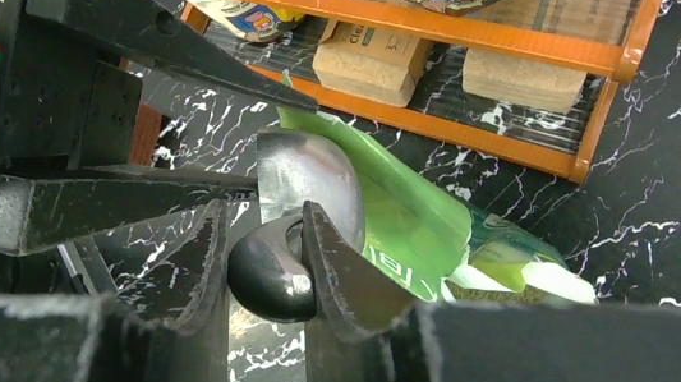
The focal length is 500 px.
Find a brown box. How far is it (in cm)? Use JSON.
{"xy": [364, 61], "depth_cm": 49.4}
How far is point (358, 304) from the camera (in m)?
0.076
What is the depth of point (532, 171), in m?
0.473
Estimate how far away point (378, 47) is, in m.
0.490
